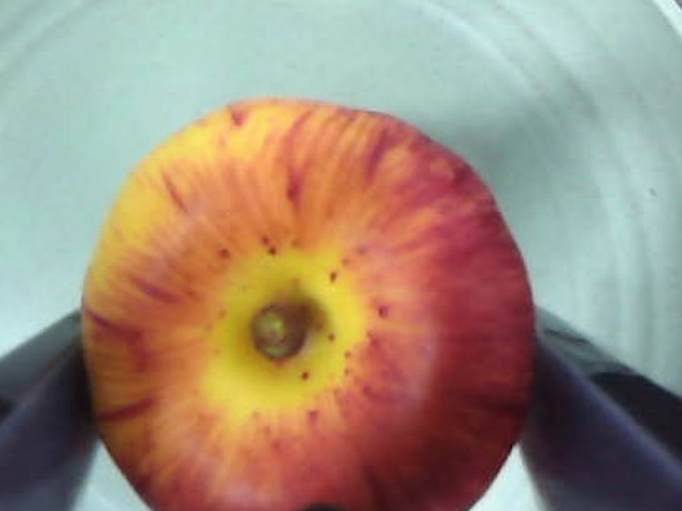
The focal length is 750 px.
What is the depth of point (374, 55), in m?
0.173
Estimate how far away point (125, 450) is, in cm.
10.2
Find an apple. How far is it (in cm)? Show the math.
Pixel: (309, 306)
Endpoints: (84, 329), (532, 329)
Apparent size = 532 - 84 = 448 px
Physical size ≈ 6.1 cm
Depth = focal length * physical size / apparent size = 750 * 6.1 / 448 = 10.2 cm
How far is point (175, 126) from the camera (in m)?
0.174
